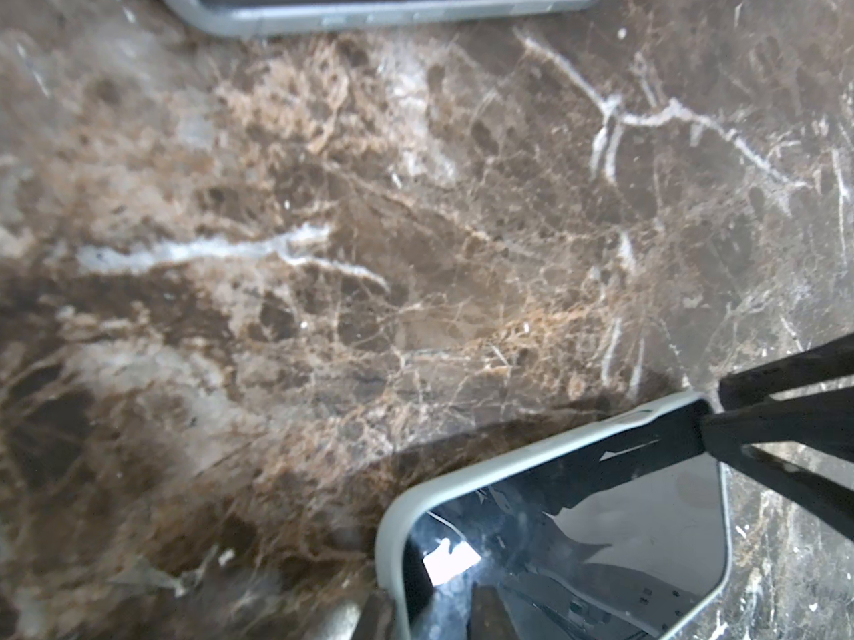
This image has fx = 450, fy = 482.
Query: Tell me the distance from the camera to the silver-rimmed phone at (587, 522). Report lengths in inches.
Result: Around 5.4 inches
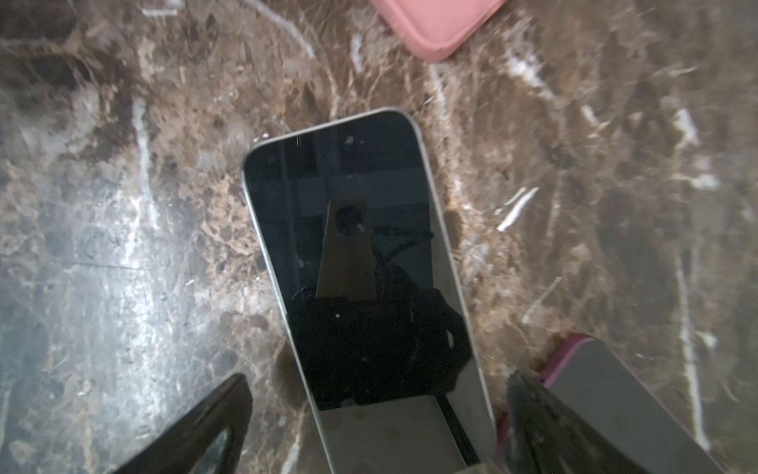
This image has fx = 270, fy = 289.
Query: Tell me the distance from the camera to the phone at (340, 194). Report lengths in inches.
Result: Around 4.1 inches
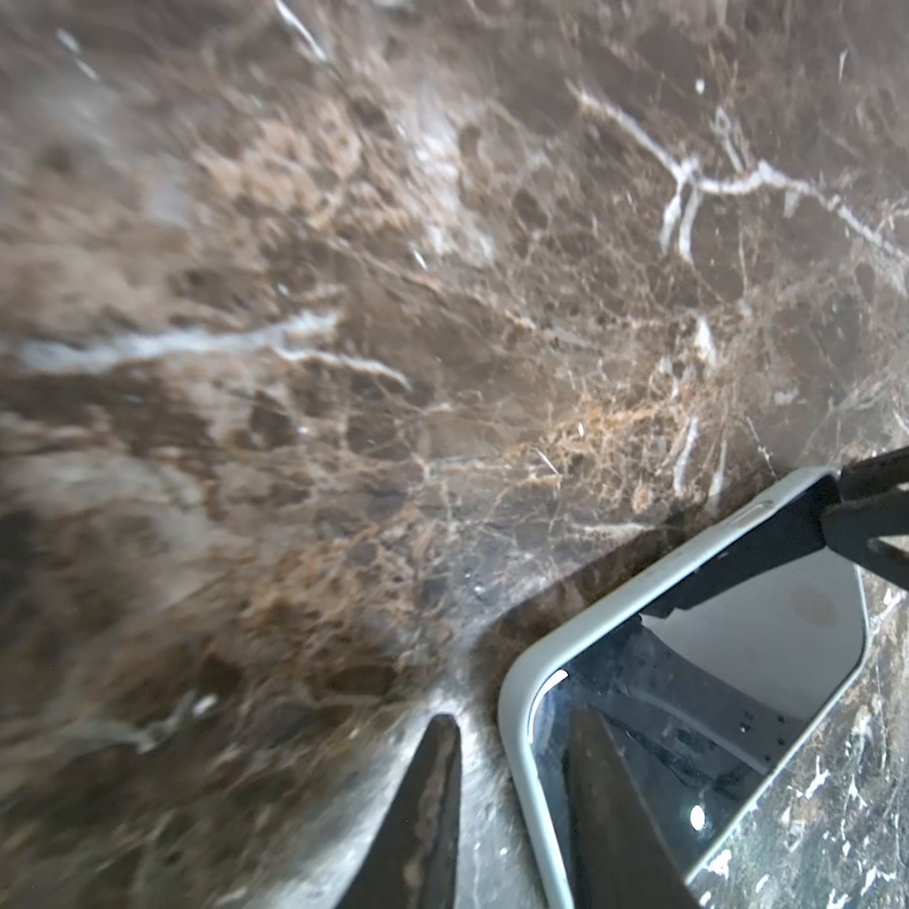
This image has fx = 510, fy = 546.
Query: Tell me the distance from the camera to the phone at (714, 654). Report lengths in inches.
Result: Around 5.7 inches
